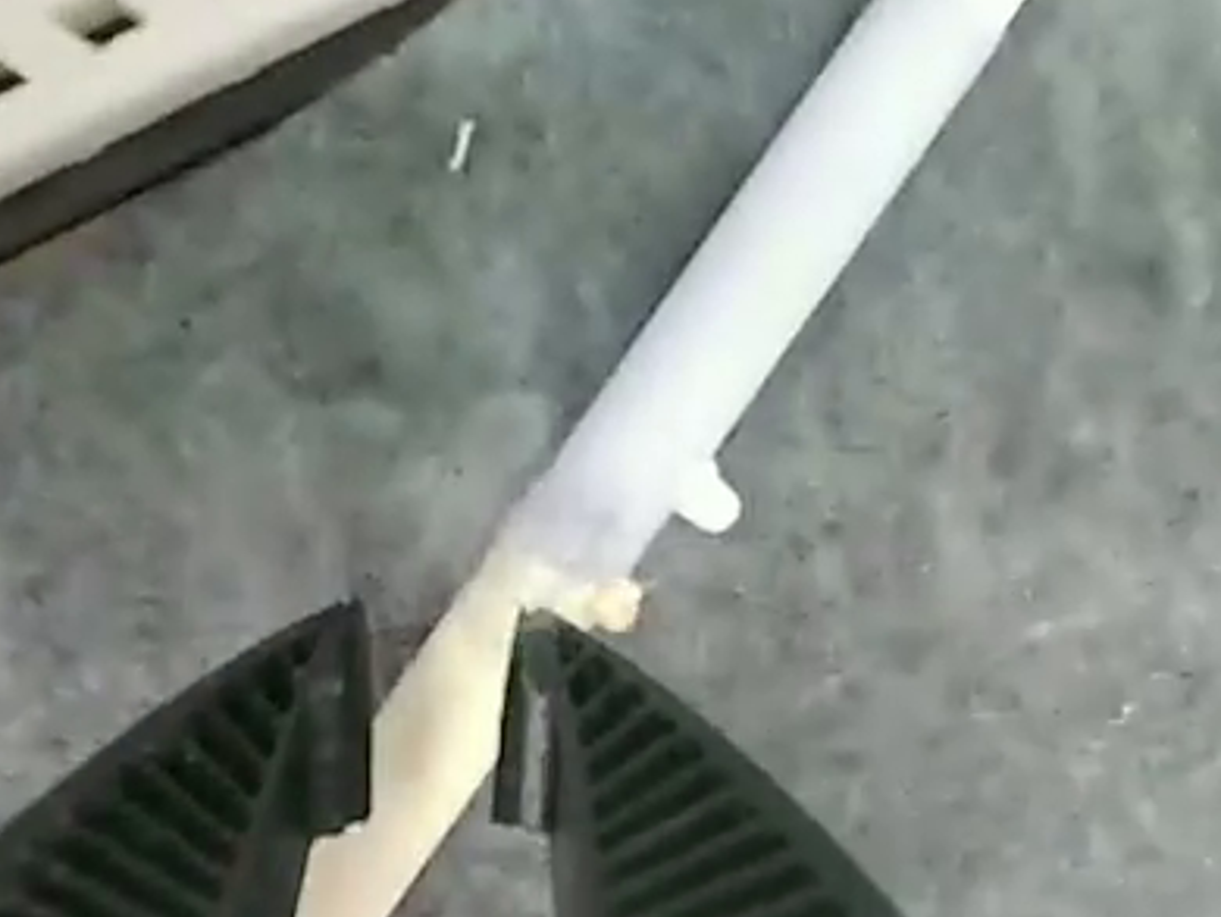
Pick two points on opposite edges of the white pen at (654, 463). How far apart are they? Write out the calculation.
True size ≈ 1.8 cm
Endpoints: (586, 415), (734, 519)
Size in pixels = √((734 - 586)² + (519 - 415)²) = 181 px
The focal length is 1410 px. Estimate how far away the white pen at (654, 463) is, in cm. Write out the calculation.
Distance = focal length × true size / size in pixels = 1410 × 1.8 / 181 = 14.0 cm
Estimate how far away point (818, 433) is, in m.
0.140
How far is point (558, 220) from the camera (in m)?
0.136
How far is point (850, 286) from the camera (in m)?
0.139
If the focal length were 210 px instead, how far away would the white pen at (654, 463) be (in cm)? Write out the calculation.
Distance = focal length × true size / size in pixels = 210 × 1.8 / 181 = 2.1 cm
